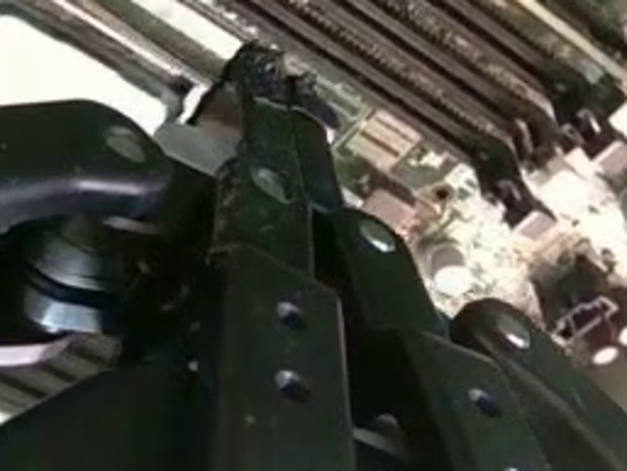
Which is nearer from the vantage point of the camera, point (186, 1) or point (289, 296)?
point (289, 296)

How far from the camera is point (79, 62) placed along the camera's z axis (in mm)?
176

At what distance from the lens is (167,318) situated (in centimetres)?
11.1

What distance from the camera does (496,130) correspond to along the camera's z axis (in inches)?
7.67

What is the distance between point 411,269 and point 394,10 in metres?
0.073

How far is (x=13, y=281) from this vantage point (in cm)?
10.5

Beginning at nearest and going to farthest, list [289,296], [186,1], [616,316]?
[289,296] < [186,1] < [616,316]

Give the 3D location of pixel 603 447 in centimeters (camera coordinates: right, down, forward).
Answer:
(3.0, 2.2, 10.6)

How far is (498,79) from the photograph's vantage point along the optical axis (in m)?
0.190

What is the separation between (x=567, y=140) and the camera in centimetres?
18.8

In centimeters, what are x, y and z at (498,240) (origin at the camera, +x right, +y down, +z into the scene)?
(4.0, 0.1, 21.8)

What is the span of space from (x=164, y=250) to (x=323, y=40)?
7.9cm

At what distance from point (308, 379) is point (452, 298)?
5.71 inches

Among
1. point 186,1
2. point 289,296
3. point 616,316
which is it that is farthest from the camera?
point 616,316

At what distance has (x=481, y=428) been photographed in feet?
0.297

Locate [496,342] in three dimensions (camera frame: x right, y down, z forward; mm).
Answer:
(21, 12, 116)

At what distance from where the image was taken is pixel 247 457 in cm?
7.3

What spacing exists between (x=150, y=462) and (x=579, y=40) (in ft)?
0.402

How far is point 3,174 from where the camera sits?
0.302 ft

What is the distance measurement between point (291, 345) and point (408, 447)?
16mm

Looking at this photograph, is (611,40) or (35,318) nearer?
(35,318)

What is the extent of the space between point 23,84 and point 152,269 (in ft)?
0.268

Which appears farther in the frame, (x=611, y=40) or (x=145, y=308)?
(x=611, y=40)
